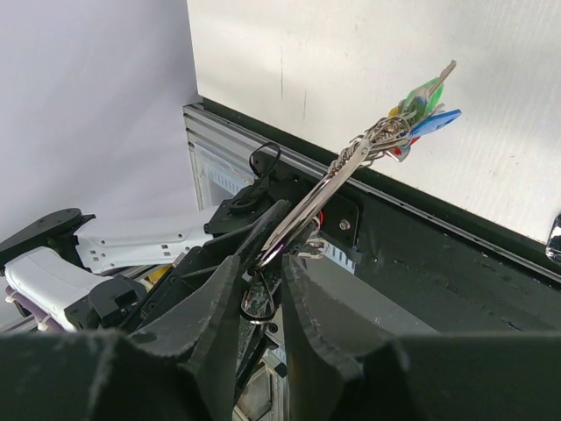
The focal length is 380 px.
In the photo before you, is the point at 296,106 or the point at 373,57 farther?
the point at 296,106

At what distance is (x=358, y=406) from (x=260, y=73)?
0.49 metres

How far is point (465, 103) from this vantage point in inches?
12.56

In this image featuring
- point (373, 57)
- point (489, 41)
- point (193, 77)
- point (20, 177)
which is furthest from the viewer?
point (193, 77)

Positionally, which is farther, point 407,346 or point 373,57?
point 373,57

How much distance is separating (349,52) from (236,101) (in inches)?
8.85

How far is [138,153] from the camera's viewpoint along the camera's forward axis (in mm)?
682

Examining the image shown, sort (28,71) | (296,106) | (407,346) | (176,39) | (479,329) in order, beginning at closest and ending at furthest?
(407,346) < (479,329) < (296,106) < (28,71) < (176,39)

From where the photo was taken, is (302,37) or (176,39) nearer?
(302,37)

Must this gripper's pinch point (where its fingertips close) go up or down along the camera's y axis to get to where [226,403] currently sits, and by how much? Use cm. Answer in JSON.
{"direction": "down", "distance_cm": 2.5}

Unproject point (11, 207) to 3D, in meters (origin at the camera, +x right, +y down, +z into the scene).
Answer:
(-0.425, -0.005, 0.575)

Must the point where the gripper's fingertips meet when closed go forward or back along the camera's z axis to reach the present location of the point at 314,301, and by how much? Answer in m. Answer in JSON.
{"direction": "back", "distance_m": 0.056}

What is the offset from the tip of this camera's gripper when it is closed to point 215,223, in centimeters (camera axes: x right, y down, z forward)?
(-7.1, -0.4, 30.2)

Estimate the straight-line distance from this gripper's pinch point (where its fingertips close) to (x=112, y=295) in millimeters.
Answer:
210

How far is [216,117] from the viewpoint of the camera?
64.1cm

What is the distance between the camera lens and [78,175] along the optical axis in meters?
0.63

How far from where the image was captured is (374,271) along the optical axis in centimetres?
48.4

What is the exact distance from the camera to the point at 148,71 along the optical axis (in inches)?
24.71

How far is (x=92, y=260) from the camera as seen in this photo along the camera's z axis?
1.575 feet

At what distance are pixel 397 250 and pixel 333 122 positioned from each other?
0.17 metres

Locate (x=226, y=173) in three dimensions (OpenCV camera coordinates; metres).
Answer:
(-0.097, -0.066, 0.671)

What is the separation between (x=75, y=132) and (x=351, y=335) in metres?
0.64

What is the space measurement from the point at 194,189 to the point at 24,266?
0.41 m

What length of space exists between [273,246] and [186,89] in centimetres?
60.0

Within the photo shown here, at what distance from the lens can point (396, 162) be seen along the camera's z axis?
0.39 m

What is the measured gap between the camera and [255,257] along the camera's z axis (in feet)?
0.53

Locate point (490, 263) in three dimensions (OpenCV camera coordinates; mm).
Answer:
(198, 50, 364)
